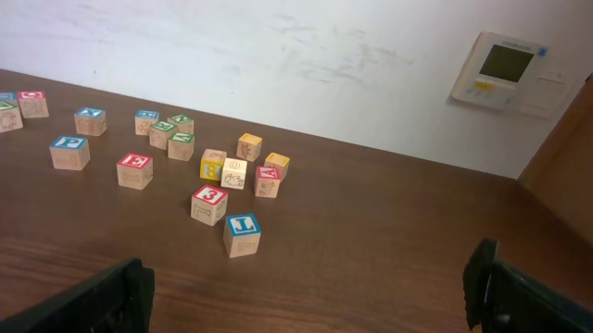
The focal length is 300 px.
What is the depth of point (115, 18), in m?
0.53
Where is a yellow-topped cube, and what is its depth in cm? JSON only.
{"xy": [213, 157], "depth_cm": 41.0}
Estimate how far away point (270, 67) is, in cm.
56.4
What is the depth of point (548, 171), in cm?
60.9
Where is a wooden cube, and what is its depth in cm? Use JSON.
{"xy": [242, 236], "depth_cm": 29.8}
